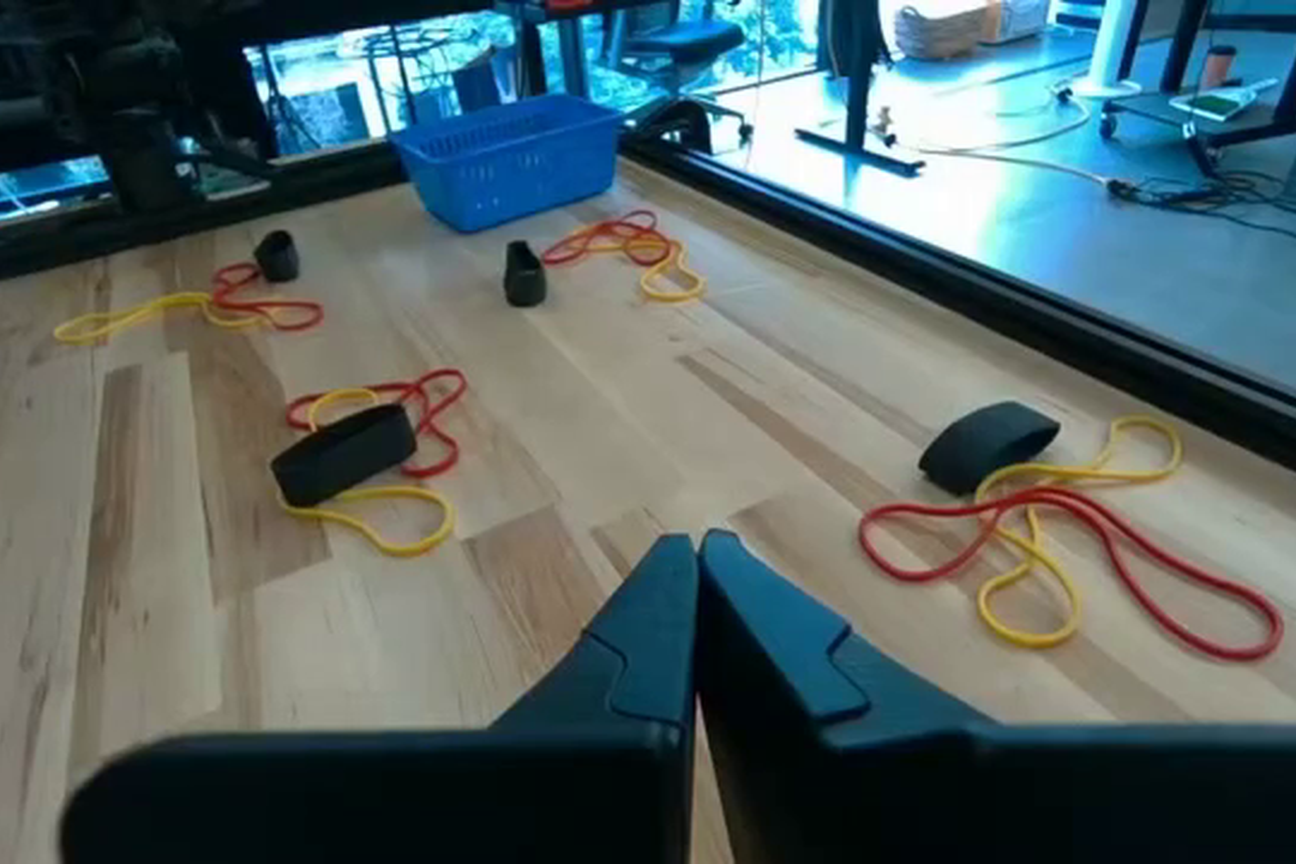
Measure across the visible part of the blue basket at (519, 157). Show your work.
Real size ≈ 15.5 cm
Opposite edges: (413, 187), (618, 135)
Size in pixels = sqrt((618 - 413)^2 + (187 - 135)^2) = 211 px
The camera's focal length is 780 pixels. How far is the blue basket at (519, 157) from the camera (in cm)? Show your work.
Distance = focal length * real size / size in pixels = 780 * 15.5 / 211 = 57.3 cm
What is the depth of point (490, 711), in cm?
23.2
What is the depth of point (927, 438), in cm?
31.8
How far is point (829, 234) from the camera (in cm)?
47.3
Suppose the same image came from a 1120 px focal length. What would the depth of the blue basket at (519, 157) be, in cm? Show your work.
Distance = focal length * real size / size in pixels = 1120 * 15.5 / 211 = 82.3 cm
